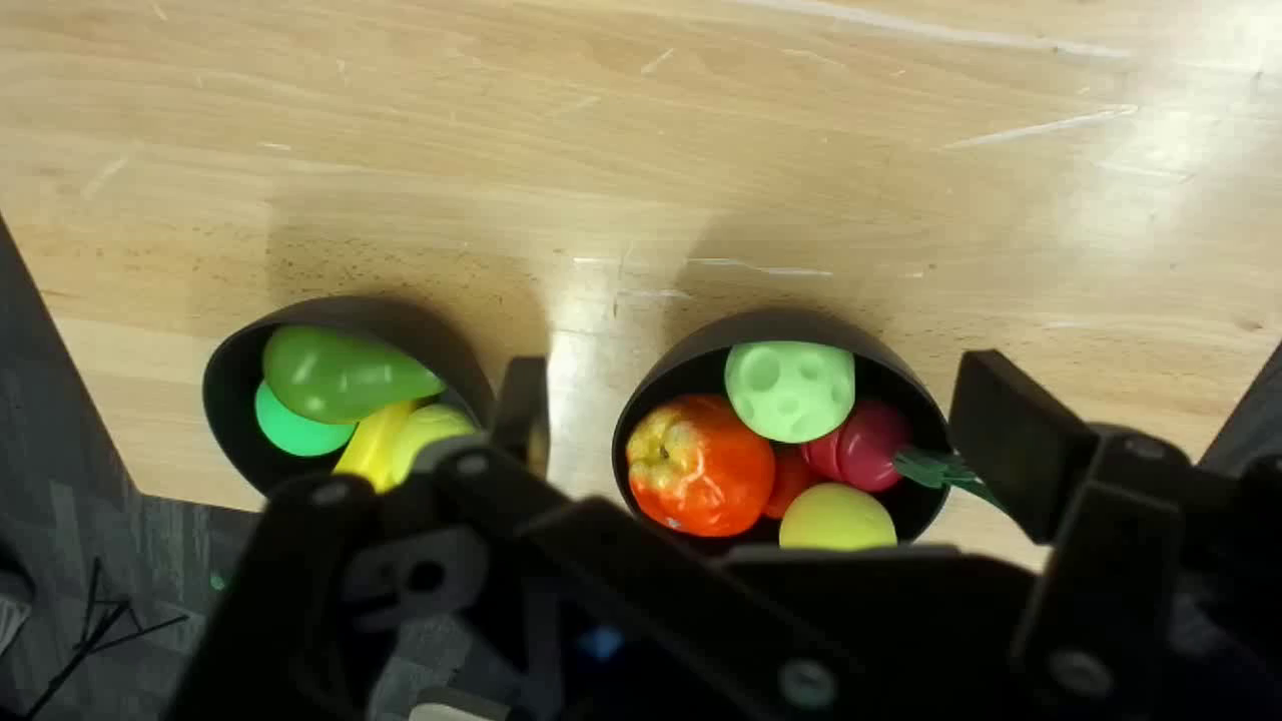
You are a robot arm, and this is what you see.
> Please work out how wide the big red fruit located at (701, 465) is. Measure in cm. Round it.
Roughly 8 centimetres.
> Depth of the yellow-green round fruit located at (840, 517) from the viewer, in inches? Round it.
Roughly 15 inches.
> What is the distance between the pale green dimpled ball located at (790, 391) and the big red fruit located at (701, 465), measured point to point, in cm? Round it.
Roughly 6 centimetres.
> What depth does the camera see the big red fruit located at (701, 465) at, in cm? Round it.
Roughly 36 centimetres.
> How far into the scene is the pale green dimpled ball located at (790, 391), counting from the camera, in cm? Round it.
Roughly 36 centimetres.
